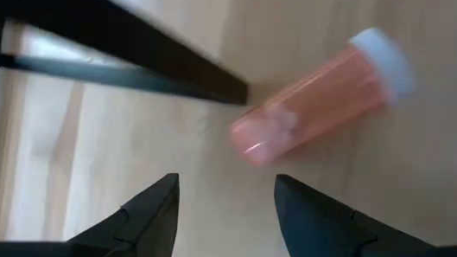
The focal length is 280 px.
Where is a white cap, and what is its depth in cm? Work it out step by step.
Pixel: (382, 51)
Edge pixels: (364, 30), (407, 92)
Span in pixels = √((407 - 364)² + (92 - 30)²) = 75 px
Real span ≈ 2.9 cm
Depth = focal length · real span / span in pixels = 280 · 2.9 / 75 = 10.8 cm
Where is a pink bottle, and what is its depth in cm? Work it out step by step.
Pixel: (363, 80)
Edge pixels: (248, 158), (400, 50)
Span in pixels = √((400 - 248)² + (158 - 50)²) = 186 px
Real span ≈ 7.2 cm
Depth = focal length · real span / span in pixels = 280 · 7.2 / 186 = 10.8 cm
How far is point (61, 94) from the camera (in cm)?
18.2
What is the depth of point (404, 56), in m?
0.104
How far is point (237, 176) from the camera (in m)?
0.131
